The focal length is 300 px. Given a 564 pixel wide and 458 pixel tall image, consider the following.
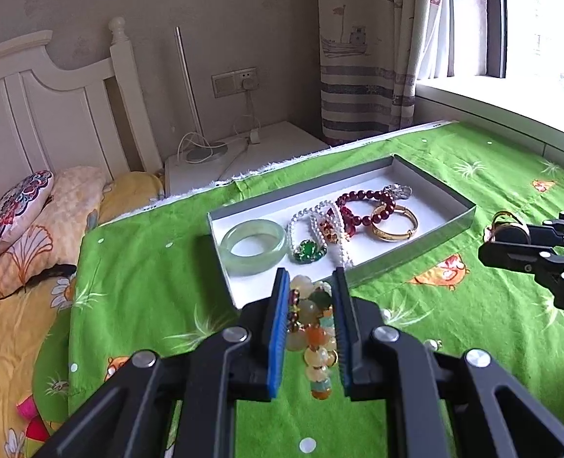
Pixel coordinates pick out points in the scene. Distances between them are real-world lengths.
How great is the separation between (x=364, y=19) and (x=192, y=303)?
0.882m

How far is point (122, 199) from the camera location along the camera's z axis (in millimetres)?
842

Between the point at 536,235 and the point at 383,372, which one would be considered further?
the point at 536,235

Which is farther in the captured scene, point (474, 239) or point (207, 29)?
point (207, 29)

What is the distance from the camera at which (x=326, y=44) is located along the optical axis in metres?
0.816

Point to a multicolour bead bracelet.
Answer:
(308,322)

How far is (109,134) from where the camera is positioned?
0.903 m

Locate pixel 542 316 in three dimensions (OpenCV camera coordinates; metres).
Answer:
(0.245, 0.092, 0.198)

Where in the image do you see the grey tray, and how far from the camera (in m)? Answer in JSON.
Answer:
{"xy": [415, 247], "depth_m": 0.285}

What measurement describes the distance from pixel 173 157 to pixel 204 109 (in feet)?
0.691

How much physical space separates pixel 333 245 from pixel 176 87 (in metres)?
0.910

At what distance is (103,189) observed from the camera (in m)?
0.899

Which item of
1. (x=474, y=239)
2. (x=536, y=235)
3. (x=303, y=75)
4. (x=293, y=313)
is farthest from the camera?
(x=303, y=75)

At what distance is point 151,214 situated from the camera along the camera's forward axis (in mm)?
452

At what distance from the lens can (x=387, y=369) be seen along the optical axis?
0.069 m

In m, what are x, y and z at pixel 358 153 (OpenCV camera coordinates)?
(0.137, -0.135, 0.515)

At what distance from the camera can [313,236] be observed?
1.153 ft

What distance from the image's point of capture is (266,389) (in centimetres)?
6.8

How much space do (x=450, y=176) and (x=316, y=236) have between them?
246 mm
